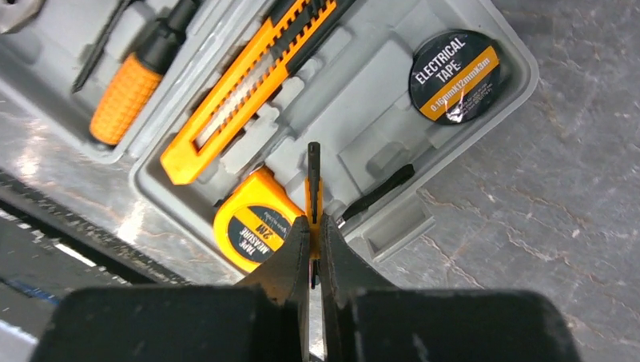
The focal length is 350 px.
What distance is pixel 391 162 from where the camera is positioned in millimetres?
193

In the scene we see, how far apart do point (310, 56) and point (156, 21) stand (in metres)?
0.078

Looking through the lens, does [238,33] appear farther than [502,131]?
No

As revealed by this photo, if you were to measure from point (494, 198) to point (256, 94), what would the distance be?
15.2 cm

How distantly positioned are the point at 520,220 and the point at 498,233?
1.5cm

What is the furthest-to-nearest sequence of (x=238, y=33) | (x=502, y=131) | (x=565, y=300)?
(x=565, y=300) > (x=502, y=131) > (x=238, y=33)

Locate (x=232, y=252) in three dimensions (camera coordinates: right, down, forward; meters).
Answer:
(-0.054, 0.044, 0.212)

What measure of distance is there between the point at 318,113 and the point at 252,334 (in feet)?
0.502

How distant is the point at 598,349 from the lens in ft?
0.819

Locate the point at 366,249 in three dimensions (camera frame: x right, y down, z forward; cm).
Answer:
(2.8, 4.2, 21.0)

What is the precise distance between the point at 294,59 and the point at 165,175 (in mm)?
106

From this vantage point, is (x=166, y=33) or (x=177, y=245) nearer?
(x=166, y=33)

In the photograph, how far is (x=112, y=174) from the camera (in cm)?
23.0

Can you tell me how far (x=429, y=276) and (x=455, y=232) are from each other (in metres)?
0.038

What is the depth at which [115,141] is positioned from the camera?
19.7cm

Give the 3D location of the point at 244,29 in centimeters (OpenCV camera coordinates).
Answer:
(-3.6, -7.2, 16.4)

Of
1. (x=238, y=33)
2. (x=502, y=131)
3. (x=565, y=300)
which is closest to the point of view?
(x=238, y=33)

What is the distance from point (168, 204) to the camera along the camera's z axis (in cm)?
21.1

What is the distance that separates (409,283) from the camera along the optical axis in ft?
0.794

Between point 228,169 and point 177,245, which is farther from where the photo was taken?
point 177,245

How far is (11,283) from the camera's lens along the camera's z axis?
0.279 meters

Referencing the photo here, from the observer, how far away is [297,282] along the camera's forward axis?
0.264 ft

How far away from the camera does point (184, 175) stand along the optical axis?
0.633 ft
